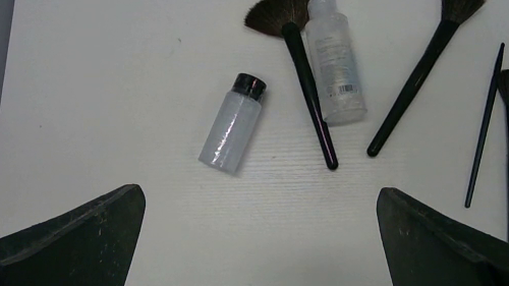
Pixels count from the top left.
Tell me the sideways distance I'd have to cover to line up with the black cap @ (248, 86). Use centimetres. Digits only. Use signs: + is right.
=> -1.9
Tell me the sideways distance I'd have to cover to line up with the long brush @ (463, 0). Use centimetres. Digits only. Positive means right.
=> +18.3
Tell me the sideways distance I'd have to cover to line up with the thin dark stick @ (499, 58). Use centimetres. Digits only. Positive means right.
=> +21.4
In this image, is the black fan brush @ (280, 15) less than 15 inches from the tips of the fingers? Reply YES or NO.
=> YES
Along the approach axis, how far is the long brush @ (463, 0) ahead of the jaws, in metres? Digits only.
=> 0.265
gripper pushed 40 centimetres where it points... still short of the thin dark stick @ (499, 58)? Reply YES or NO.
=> NO
